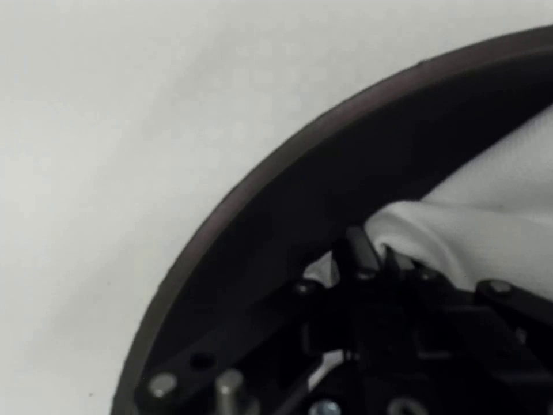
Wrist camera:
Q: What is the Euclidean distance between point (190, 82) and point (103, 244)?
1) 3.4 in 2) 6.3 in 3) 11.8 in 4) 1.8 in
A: 1
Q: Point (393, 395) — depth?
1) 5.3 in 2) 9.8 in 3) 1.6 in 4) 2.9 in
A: 4
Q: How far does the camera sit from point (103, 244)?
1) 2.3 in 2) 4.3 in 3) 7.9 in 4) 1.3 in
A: 3
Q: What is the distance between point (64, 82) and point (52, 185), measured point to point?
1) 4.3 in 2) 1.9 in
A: 2
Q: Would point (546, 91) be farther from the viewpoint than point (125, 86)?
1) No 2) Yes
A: 1
